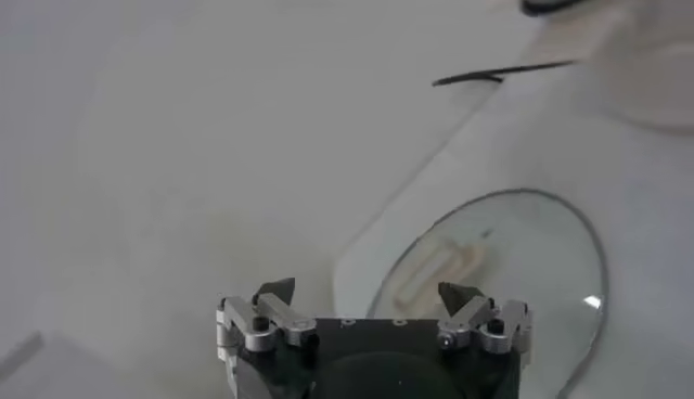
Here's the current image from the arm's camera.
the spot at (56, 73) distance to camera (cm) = 53
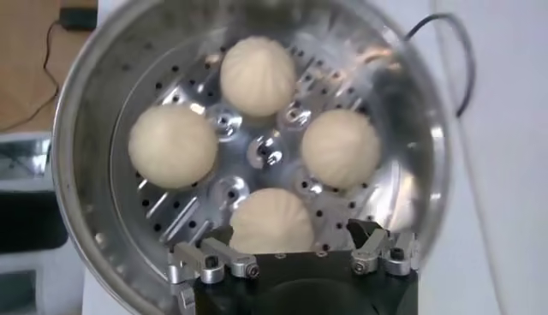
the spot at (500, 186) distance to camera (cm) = 42
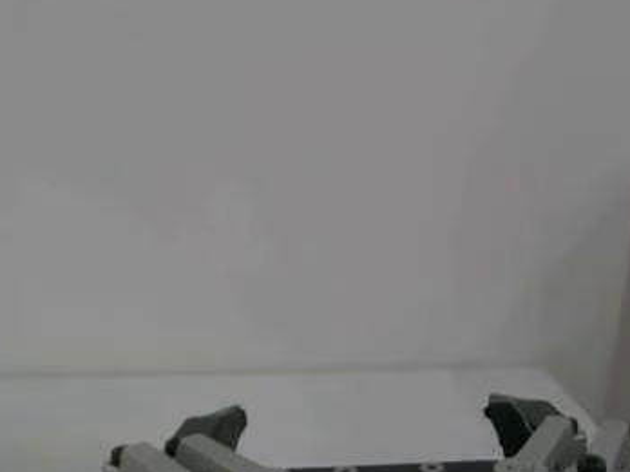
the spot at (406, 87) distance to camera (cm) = 58
